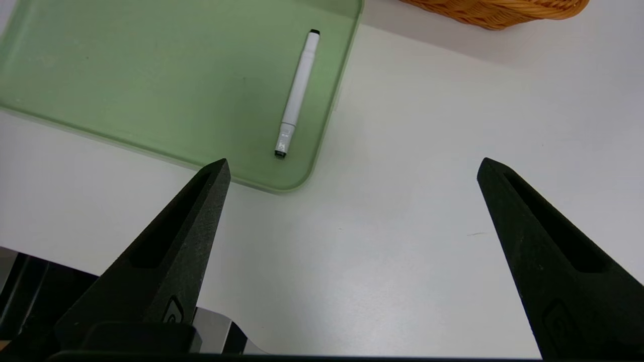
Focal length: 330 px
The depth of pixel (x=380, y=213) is 368 millimetres.
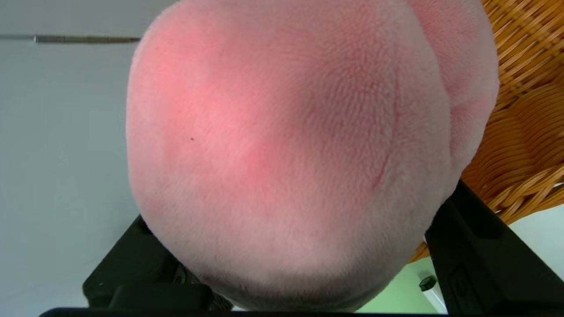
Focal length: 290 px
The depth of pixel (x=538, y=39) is 162 millimetres.
